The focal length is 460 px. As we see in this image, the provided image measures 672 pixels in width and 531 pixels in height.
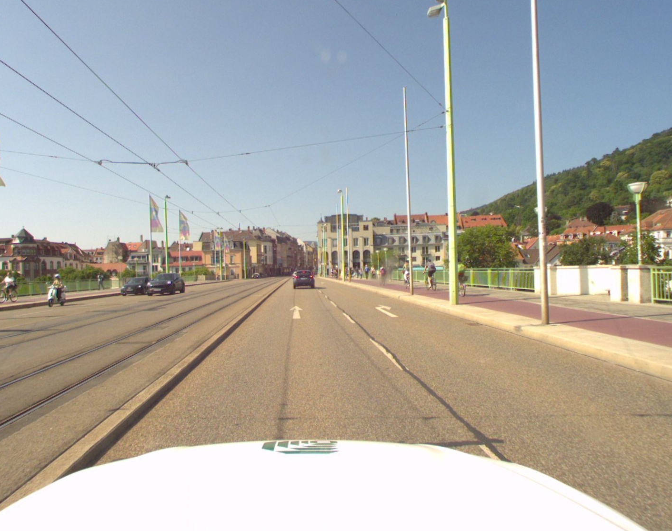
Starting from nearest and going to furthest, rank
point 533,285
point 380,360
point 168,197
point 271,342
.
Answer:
1. point 380,360
2. point 271,342
3. point 533,285
4. point 168,197

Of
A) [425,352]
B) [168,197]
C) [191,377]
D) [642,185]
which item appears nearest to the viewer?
[191,377]

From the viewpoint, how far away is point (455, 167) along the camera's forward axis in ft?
54.6

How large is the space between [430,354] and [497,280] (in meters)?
17.4

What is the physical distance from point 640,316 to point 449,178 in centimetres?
747

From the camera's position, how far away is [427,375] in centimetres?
665

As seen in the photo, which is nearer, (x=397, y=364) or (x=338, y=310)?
(x=397, y=364)

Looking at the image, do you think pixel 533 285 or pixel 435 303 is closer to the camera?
pixel 435 303

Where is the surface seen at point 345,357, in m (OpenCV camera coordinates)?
(0.12, 1.55, 7.87)

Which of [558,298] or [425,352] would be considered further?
[558,298]

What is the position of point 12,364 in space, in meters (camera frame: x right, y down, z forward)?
(-5.18, 1.57, 6.92)

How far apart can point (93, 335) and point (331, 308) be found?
927 centimetres

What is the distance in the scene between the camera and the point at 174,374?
20.2 ft

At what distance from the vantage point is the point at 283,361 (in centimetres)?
752

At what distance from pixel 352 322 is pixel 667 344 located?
717 cm

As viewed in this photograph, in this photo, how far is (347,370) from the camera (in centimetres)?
686

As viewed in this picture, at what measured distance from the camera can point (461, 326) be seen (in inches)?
471

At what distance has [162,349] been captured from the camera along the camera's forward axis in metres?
8.17

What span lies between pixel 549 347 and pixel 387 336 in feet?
10.2

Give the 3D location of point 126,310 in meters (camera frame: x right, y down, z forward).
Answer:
(-8.22, 1.76, 17.33)

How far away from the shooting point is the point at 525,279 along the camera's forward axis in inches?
844

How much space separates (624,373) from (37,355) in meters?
9.38

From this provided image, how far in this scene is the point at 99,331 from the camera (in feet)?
35.9
